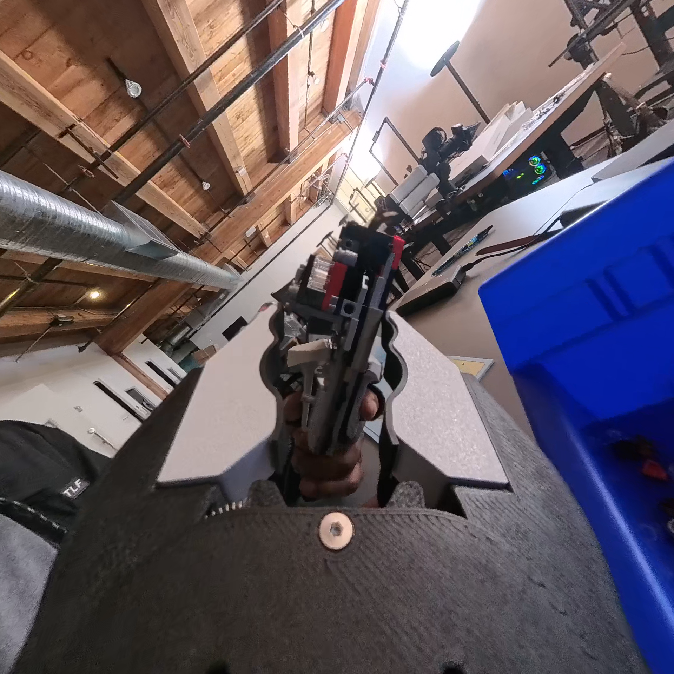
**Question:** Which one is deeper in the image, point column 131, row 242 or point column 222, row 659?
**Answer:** Point column 131, row 242.

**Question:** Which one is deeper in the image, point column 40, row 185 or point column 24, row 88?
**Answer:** Point column 40, row 185.

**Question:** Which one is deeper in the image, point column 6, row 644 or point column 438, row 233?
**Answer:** Point column 438, row 233.

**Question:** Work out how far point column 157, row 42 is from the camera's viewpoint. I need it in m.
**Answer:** Roughly 2.49 metres.

